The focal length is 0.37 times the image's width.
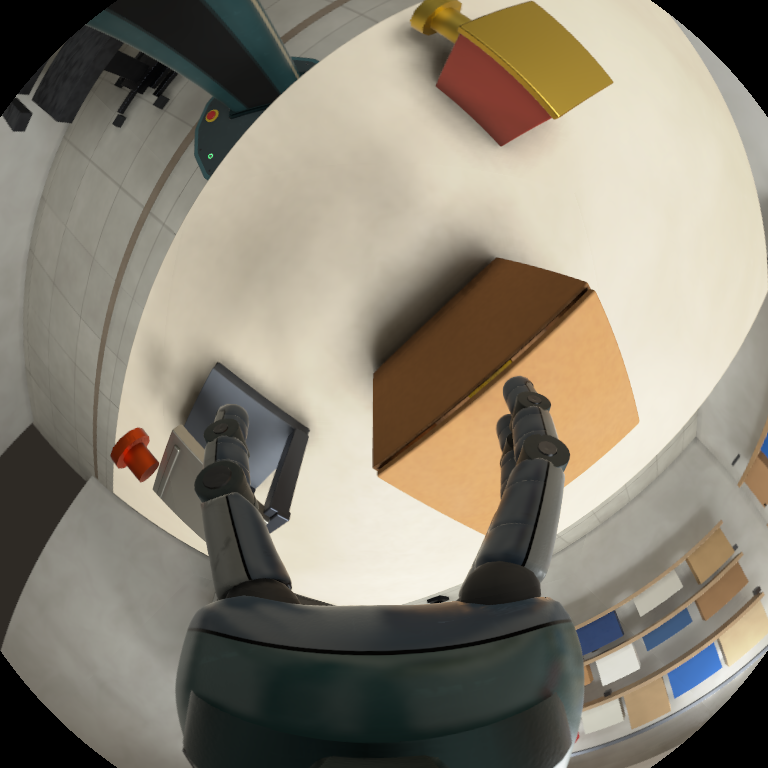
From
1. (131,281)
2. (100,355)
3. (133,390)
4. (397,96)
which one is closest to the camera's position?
(397,96)

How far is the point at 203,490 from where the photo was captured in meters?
0.067

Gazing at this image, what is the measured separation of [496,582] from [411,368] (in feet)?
0.668

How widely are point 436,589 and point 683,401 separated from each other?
79.2 centimetres

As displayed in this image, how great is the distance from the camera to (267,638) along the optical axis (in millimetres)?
26

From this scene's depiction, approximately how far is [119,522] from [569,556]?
4.758 meters

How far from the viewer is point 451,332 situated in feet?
0.722

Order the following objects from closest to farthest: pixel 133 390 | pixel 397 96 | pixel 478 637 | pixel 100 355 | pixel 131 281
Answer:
pixel 478 637
pixel 397 96
pixel 133 390
pixel 131 281
pixel 100 355

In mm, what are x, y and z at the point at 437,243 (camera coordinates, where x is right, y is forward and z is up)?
(50, 240, 132)

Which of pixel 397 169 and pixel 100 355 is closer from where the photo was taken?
pixel 397 169

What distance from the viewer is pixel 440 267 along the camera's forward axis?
0.826 feet

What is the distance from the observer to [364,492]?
15.90 inches

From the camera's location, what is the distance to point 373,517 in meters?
0.438

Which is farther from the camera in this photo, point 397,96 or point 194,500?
point 194,500

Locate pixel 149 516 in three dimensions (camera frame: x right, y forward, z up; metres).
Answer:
(-0.594, 0.482, -0.335)

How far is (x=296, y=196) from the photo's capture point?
213mm

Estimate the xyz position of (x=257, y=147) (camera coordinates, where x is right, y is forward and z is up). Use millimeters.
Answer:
(-121, 182, 226)

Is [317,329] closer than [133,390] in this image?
Yes

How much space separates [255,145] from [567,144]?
0.320m

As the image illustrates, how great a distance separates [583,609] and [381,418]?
3370mm

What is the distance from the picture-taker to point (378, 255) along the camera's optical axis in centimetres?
24.5

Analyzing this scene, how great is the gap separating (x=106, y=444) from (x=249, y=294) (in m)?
2.476

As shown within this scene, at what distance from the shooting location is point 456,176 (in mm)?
207
